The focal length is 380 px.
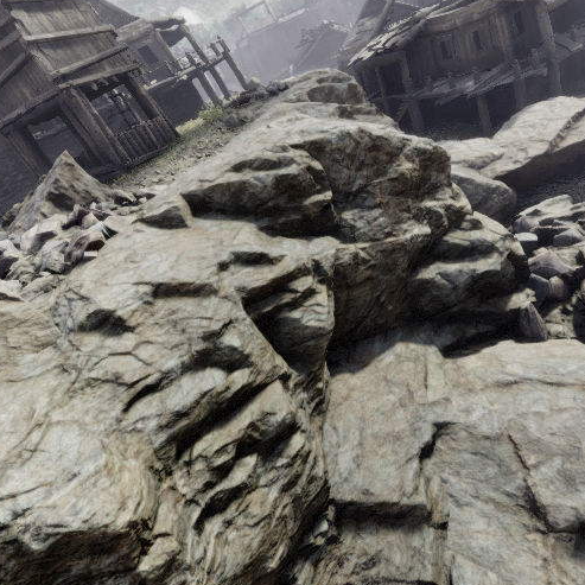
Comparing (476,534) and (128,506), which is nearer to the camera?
(128,506)

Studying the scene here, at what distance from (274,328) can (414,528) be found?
3560mm

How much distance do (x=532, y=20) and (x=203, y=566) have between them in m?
24.2

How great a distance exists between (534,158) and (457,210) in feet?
19.9

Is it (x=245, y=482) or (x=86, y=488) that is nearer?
(x=86, y=488)

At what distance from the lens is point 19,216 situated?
9.49 m

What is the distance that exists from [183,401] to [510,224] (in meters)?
11.8

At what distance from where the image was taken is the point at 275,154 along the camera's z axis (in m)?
7.06

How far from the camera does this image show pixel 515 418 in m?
6.19

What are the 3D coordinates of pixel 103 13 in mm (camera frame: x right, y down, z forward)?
(-11322, -16938, 22717)

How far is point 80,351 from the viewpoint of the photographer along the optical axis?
4.57m

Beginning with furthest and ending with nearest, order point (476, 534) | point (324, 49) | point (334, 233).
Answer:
point (324, 49), point (334, 233), point (476, 534)

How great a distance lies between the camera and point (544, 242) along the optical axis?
402 inches

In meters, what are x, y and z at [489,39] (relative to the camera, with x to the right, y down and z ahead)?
(9.72, -12.48, 16.86)

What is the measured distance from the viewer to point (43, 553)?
3.41m

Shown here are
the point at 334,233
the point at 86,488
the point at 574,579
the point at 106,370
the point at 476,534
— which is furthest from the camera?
the point at 334,233

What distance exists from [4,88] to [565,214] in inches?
679

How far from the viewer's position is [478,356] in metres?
7.83

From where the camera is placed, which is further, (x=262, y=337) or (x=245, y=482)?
(x=262, y=337)

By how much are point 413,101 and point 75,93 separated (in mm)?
17093

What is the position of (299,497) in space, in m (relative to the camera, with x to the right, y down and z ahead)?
(0.12, 2.55, 5.04)

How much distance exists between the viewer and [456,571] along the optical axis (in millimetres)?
5246

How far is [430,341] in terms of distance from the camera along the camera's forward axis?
8.09 meters
